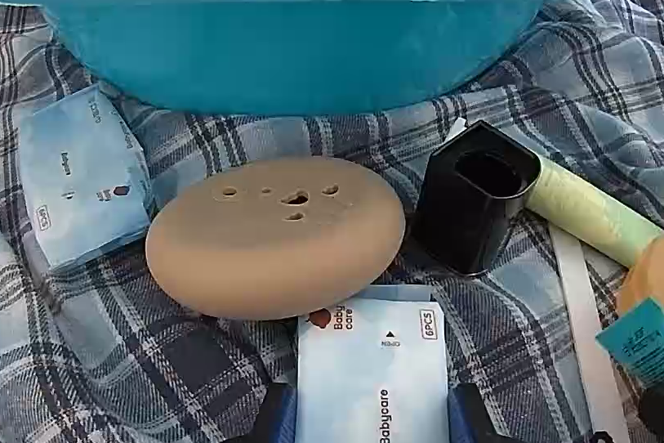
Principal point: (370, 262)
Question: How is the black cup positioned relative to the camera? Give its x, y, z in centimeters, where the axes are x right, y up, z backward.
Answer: (3.1, 2.1, -14.8)

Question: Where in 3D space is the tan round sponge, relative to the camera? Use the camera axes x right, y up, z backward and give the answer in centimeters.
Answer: (-2.8, 0.9, -14.3)

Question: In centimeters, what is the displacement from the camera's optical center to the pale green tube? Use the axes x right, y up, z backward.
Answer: (8.7, 2.1, -18.0)

